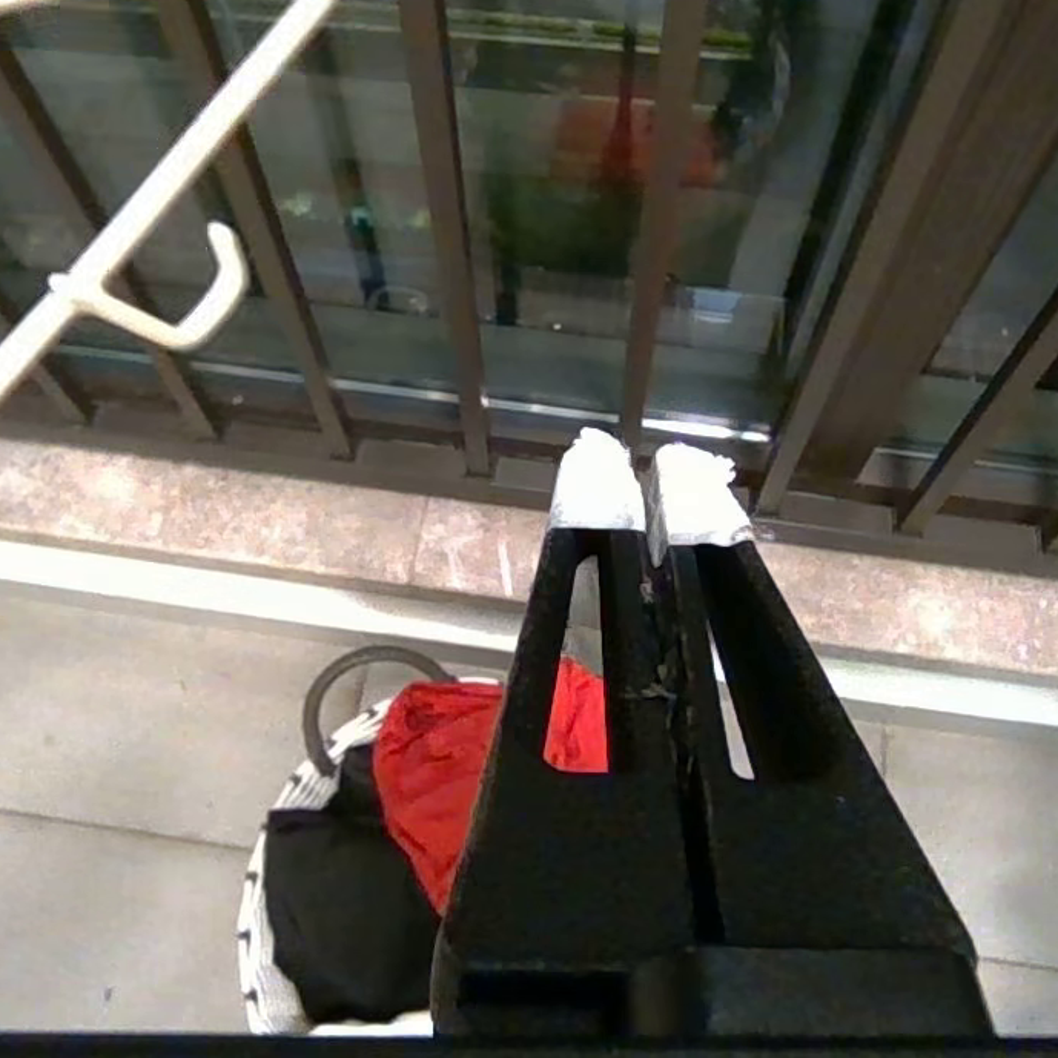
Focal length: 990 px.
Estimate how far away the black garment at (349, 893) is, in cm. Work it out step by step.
Actual size ~ 11.1 cm
Edges: (272, 924), (410, 870)
Apparent size = sqrt((410 - 272)**2 + (924 - 870)**2) = 148 px
Distance = focal length * actual size / apparent size = 990 * 11.1 / 148 = 74.2 cm
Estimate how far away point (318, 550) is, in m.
0.963
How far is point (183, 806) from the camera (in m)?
1.110
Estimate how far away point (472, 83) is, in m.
0.566
